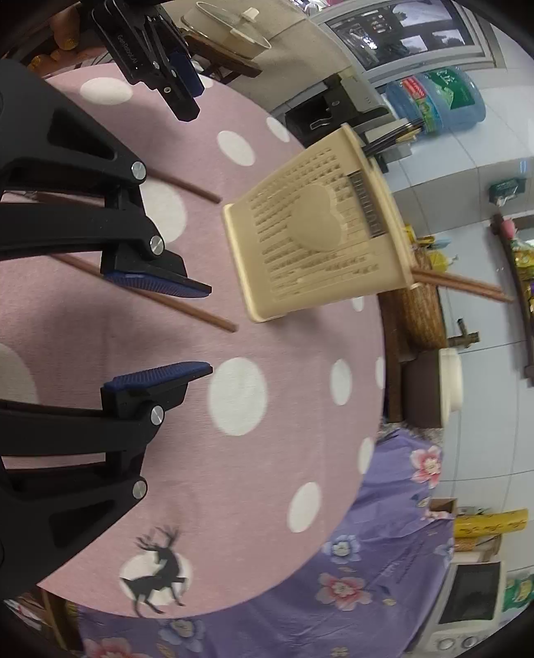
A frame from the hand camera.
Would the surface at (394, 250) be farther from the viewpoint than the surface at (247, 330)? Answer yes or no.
No.
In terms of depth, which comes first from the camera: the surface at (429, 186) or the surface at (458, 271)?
surface at (429, 186)
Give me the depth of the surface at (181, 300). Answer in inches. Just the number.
7.7
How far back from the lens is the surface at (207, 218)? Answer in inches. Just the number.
9.1
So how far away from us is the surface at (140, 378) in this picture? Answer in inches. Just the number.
3.1
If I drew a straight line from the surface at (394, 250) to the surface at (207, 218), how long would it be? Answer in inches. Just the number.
6.9
